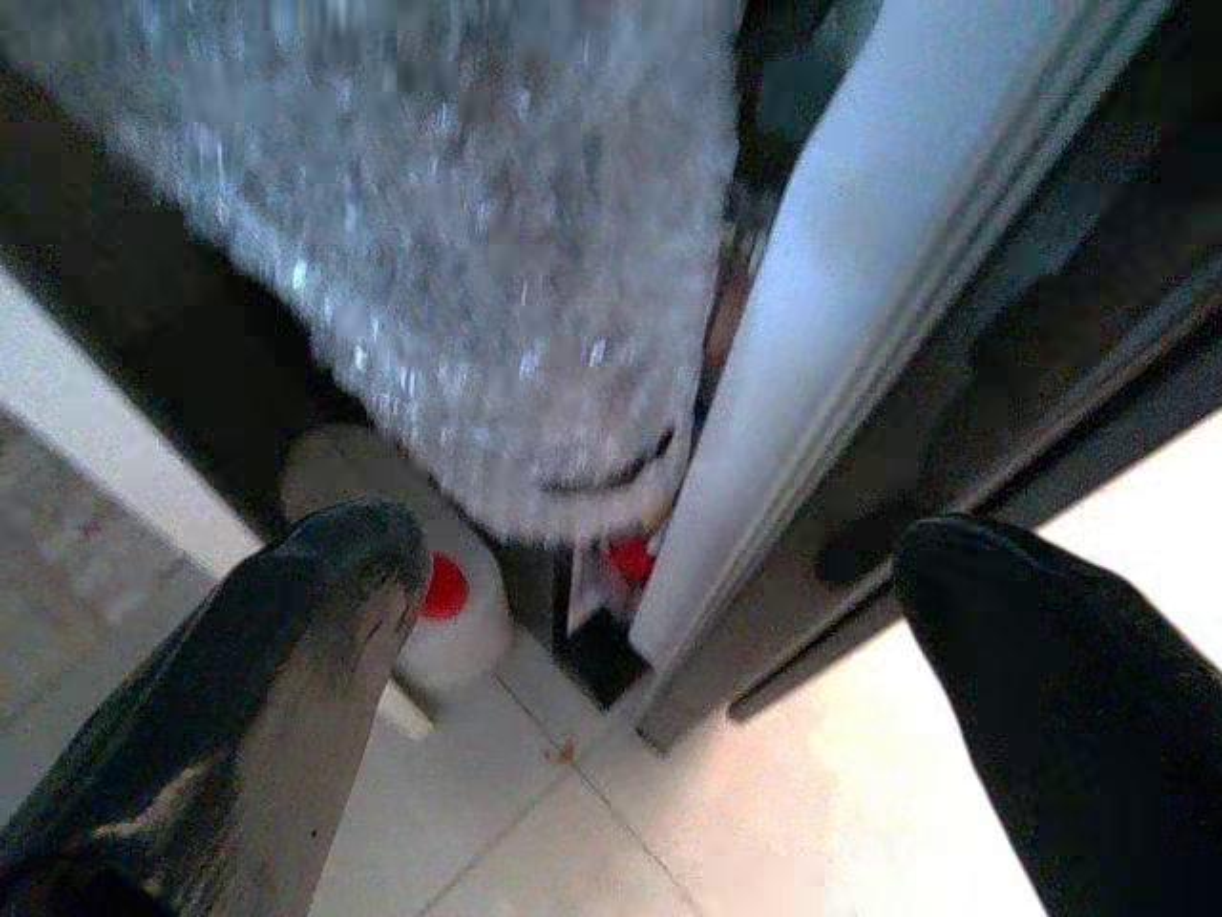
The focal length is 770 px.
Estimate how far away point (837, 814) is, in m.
0.694
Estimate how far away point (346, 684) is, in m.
0.079
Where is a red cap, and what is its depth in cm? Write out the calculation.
Pixel: (447, 587)
Edge pixels: (441, 620), (454, 562)
Span in pixels = sqrt((454 - 441)^2 + (620 - 562)^2) = 59 px
True span: about 4.2 cm
Depth = focal length * true span / span in pixels = 770 * 4.2 / 59 = 54.8 cm
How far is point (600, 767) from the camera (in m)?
0.711
